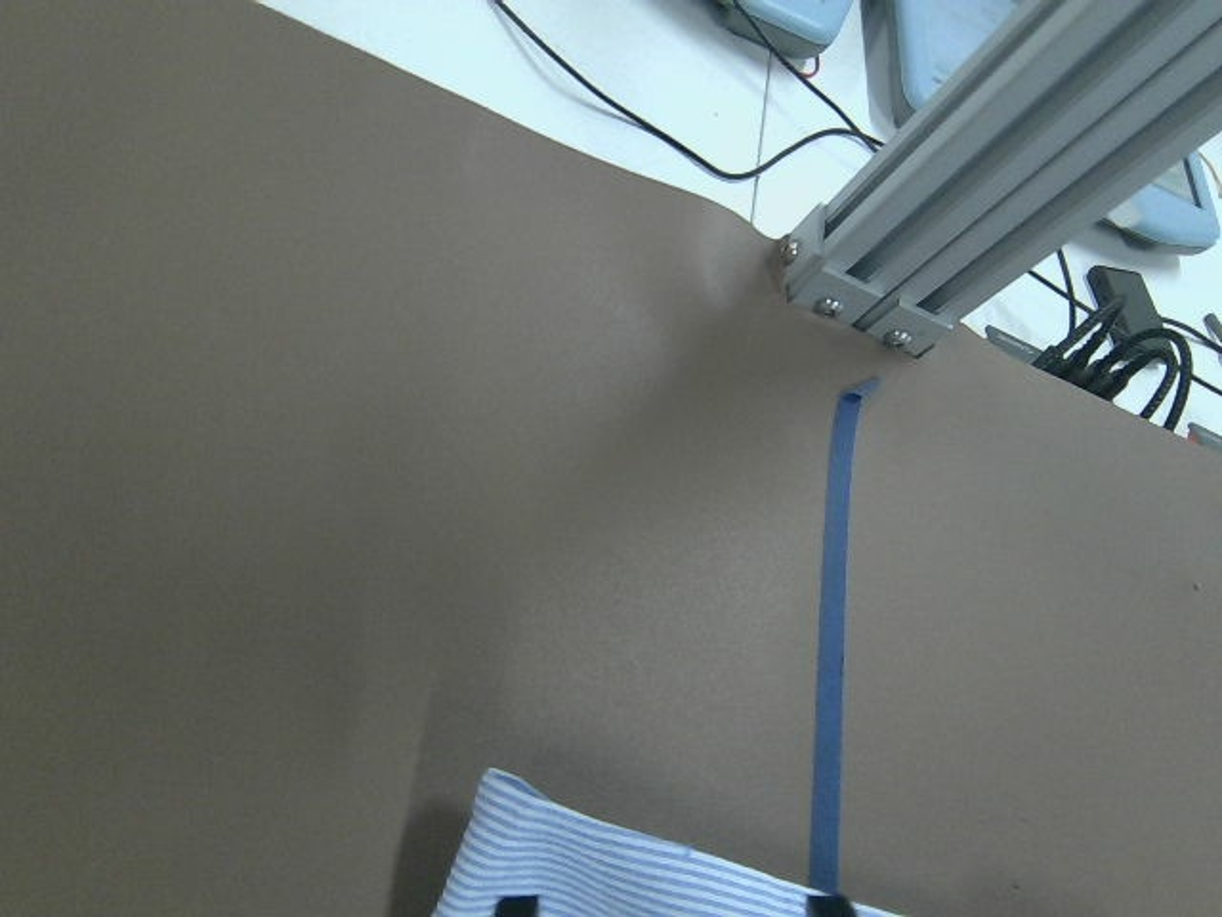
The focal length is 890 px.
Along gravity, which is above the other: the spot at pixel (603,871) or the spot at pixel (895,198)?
the spot at pixel (895,198)
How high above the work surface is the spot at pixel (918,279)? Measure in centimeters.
3.6 cm
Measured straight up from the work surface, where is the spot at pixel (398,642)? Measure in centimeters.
0.0 cm
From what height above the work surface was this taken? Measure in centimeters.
23.0 cm
